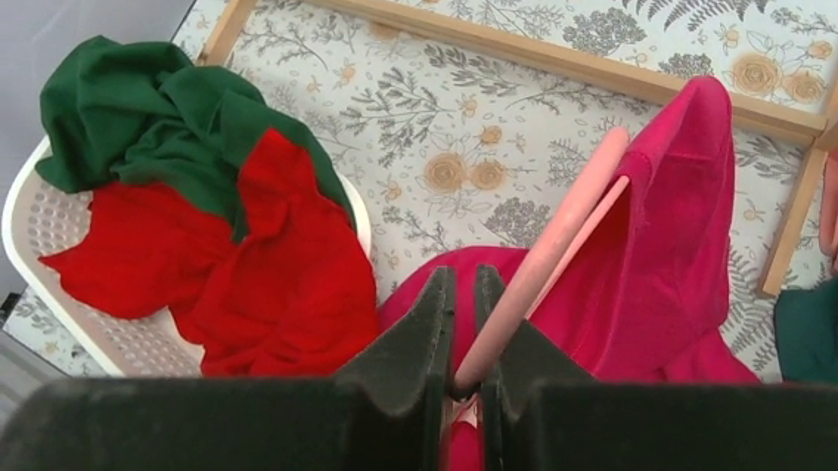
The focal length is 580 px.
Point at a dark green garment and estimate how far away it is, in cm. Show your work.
Position in the image: (133, 114)
Edges: (188, 199), (214, 67)
Span in pixels = √((214 - 188)² + (199 - 67)²) = 135 px
Physical span ≈ 11.6 cm
Distance = focal length × physical span / span in pixels = 580 × 11.6 / 135 = 49.8 cm
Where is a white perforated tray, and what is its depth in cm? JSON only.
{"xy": [44, 217], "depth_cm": 55.3}
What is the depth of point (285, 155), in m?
0.466
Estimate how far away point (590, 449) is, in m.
0.032
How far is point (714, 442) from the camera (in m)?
0.032
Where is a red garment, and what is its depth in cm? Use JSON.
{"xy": [267, 301], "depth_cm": 48.9}
